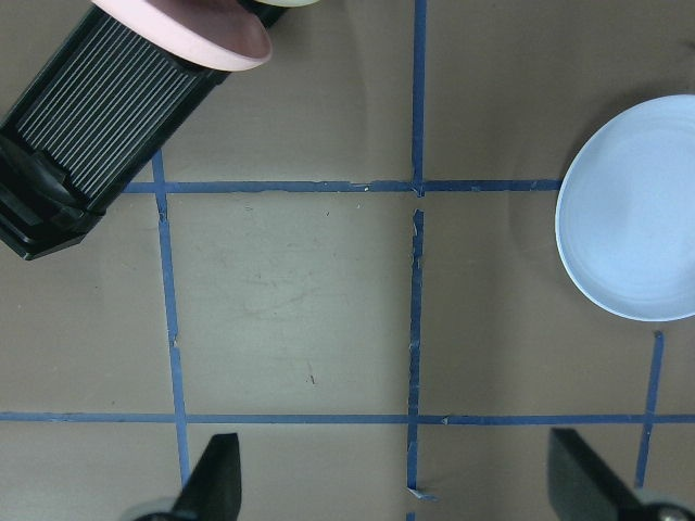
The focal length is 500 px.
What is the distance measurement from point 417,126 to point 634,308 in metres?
0.27

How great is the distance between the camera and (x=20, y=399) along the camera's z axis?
524 millimetres

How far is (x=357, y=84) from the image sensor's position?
447mm

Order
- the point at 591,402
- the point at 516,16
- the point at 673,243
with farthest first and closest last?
the point at 591,402
the point at 673,243
the point at 516,16

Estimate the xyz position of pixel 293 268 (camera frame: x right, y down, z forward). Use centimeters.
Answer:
(-5.5, 0.6, 48.7)

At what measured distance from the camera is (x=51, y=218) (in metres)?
0.45

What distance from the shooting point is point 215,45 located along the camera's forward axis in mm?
303

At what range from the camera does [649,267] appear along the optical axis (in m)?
0.47

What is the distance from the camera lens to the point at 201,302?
497 millimetres

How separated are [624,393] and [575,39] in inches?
13.55

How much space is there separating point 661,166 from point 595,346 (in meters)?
0.18

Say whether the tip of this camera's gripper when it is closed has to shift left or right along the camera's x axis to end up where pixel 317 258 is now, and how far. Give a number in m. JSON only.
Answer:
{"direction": "left", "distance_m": 0.044}

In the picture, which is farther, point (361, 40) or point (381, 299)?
point (381, 299)

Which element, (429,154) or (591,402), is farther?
(591,402)

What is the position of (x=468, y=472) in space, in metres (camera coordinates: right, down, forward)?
(0.125, 0.223, 0.534)

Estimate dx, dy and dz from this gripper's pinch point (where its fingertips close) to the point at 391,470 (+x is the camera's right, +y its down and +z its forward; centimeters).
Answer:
(3.1, 16.3, 37.4)

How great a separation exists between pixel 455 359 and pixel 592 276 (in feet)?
0.50

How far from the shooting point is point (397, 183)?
467 millimetres

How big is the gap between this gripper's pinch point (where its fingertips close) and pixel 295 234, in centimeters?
33.6

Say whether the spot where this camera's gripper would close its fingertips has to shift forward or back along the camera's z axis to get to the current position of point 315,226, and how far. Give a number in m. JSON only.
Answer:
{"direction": "forward", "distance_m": 0.317}

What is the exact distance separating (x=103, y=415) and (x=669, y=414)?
0.58m

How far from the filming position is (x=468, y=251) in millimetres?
480

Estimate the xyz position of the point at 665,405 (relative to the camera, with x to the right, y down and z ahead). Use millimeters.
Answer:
(320, 145, 510)

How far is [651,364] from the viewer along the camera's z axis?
1.643 feet

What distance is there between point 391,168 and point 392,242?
0.227 ft

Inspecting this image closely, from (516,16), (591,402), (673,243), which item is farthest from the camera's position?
(591,402)

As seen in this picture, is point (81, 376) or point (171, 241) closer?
point (171, 241)
